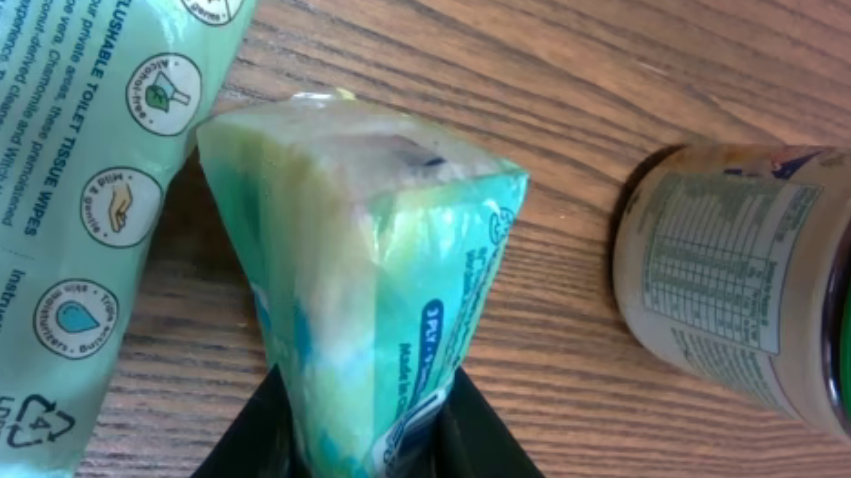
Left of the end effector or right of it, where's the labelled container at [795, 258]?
Right
